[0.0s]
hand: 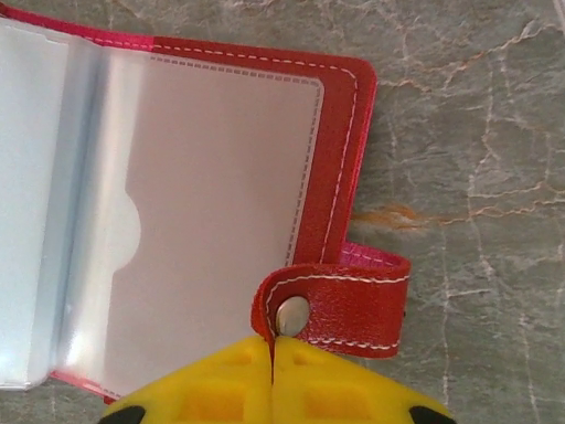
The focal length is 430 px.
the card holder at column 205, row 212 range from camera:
10.7 centimeters
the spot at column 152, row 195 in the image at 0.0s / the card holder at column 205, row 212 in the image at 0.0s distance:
1.5 centimeters
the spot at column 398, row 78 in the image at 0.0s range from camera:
10.0 centimeters
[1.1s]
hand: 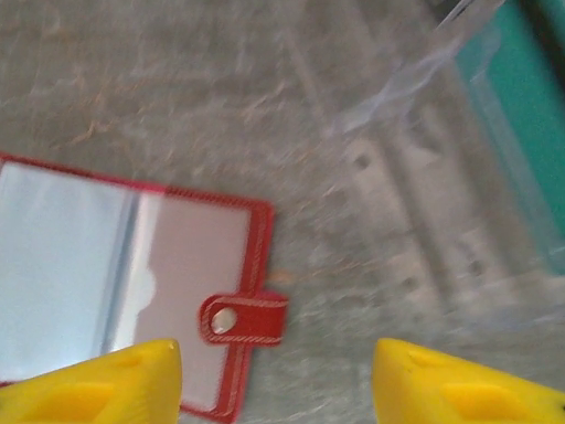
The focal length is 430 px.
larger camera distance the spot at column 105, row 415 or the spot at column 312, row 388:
the spot at column 312, row 388
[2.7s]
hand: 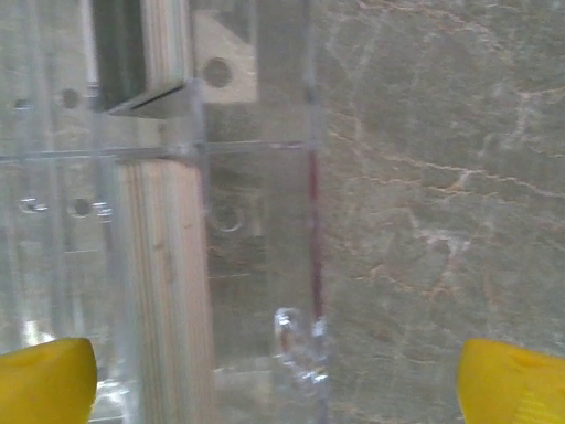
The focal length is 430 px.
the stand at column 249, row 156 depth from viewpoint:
17.7 centimeters
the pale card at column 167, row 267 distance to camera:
8.1 centimeters
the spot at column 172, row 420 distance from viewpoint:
8.4 centimeters
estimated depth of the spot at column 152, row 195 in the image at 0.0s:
11.0 centimeters
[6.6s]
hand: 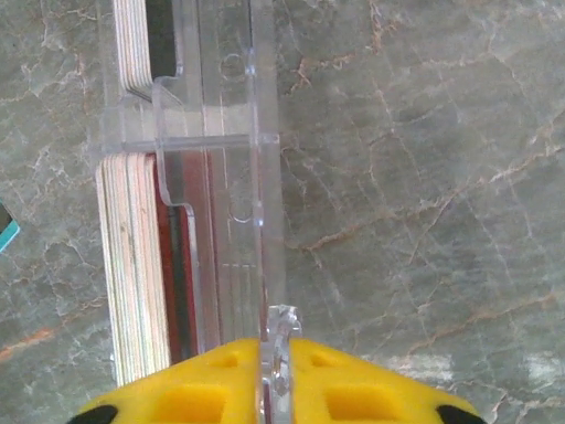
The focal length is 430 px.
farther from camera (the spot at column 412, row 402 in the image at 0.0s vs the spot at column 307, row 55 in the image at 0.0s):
the spot at column 307, row 55 in the image at 0.0s
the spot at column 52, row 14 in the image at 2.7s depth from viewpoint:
15.7 centimeters
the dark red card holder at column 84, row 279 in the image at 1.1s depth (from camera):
20.9 centimeters
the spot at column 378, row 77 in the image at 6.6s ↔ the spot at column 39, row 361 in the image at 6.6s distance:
23.1 centimeters
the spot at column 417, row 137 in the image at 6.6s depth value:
16.3 centimeters
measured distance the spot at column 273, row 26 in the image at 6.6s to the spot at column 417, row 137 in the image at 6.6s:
7.2 centimeters
